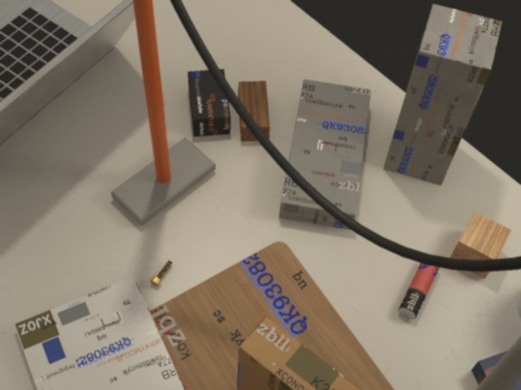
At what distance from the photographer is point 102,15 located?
42.52 inches

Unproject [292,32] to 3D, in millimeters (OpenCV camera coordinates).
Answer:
(43, -219, 1077)

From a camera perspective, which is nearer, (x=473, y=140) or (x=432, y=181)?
(x=432, y=181)

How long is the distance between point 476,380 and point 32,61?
65.8cm

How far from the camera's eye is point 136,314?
2.753ft

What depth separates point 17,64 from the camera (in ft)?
3.32

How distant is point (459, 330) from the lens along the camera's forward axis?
0.86 metres

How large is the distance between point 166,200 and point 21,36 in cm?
32.1

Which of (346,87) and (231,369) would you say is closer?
(231,369)

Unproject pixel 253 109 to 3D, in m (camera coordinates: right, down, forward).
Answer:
(-0.008, -0.104, 0.969)

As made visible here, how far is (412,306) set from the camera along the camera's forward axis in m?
0.85

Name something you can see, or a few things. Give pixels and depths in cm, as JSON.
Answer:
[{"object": "block", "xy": [481, 240], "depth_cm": 86.6}, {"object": "box", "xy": [442, 93], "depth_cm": 82.4}]

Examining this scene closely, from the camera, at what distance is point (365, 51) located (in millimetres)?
2116

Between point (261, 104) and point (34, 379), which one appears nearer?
point (34, 379)

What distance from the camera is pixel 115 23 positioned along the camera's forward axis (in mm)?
876

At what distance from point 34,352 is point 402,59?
151.8 cm

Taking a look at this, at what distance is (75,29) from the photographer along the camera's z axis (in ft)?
3.44

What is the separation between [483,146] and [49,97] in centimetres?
128.7
